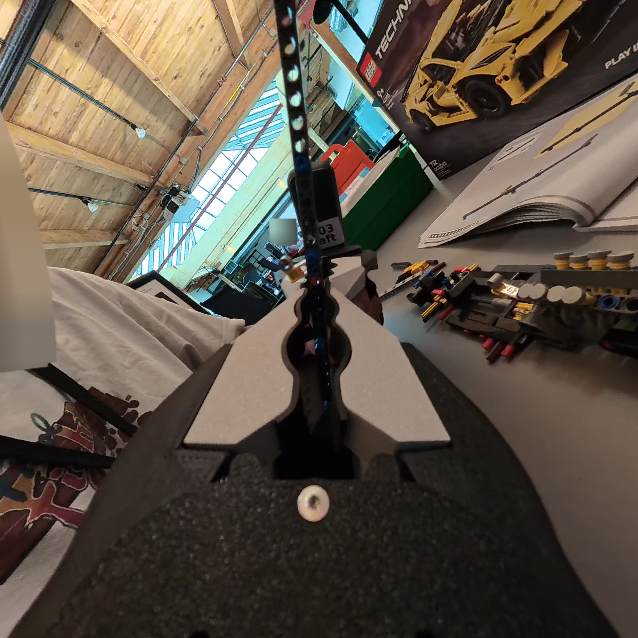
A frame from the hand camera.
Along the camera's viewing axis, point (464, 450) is 6cm out.
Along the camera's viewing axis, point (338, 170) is 138cm out.
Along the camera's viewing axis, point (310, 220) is 12cm out.
